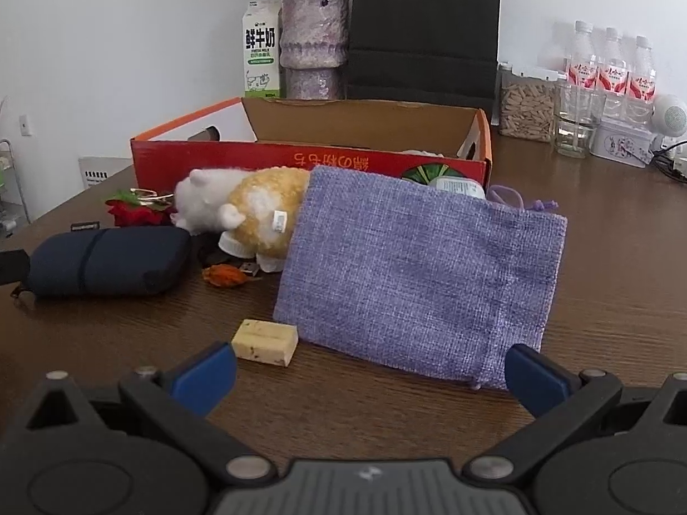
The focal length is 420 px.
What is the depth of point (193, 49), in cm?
85.9
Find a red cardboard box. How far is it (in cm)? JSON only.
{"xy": [434, 131], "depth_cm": 51.1}
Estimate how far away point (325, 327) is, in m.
0.218
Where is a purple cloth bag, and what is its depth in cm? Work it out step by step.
Pixel: (400, 274)
Edges: (398, 368), (439, 190)
Apparent span = sqrt((439 - 398)**2 + (368 - 190)**2) = 183 px
Actual span ~ 9.5 cm
Depth = focal length * actual span / apparent span = 420 * 9.5 / 183 = 21.8 cm
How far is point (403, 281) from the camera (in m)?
0.209
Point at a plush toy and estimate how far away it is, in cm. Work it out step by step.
Pixel: (258, 219)
Edges: (226, 203), (295, 223)
Apparent span = sqrt((295 - 226)**2 + (223 - 203)**2) = 72 px
Actual span ~ 4.3 cm
Depth = focal length * actual span / apparent span = 420 * 4.3 / 72 = 25.1 cm
